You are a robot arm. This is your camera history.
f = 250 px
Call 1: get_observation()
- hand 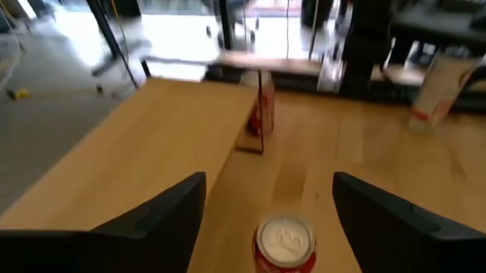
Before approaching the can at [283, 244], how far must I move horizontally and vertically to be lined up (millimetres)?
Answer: Right by 25mm, down by 115mm.
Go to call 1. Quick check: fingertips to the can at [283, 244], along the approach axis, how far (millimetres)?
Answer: 84mm.
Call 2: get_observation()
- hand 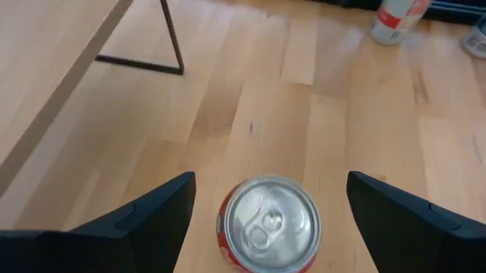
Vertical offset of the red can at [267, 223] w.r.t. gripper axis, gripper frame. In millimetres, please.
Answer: Down by 35mm.
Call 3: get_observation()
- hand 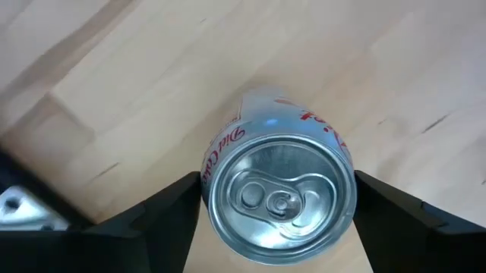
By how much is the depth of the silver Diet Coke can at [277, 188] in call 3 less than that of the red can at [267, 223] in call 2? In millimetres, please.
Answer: 39mm.
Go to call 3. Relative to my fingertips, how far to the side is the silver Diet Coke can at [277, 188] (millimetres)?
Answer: Right by 3mm.
